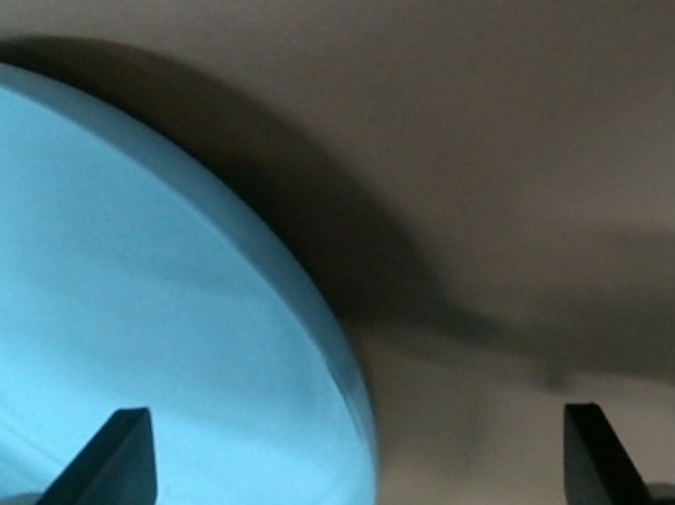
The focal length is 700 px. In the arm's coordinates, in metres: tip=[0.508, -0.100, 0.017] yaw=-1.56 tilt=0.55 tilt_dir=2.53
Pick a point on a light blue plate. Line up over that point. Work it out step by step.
Light blue plate: pixel (40, 270)
Going straight down, the gripper lands at: (369, 397)
Offset right in the picture ≈ -0.108 m
Offset up in the picture ≈ 0.002 m
Picture right, in the arm's axes = (cos(yaw), sin(yaw)) = (cos(-1.56), sin(-1.56)) = (0.011, -1.000)
Picture up, in the arm's axes = (-sin(yaw), cos(yaw)) = (1.000, 0.011)
Move = offset right × picture right + offset up × picture up = -0.108 × (0.011, -1.000) + 0.002 × (1.000, 0.011) = (0.001, 0.108) m
Target = tip + move = (0.508, -0.100) + (0.001, 0.108) = (0.509, 0.008) m
Length of the move = √(0.001² + 0.108²) = 0.108 m
Lined up before moving (within 0.02 m)? 0.108 ≥ 0.02, so no
